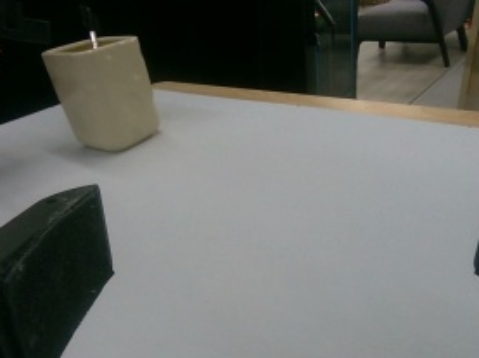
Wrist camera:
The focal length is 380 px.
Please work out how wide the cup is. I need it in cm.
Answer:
9.7 centimeters.
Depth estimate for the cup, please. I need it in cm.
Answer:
37.4 centimeters.
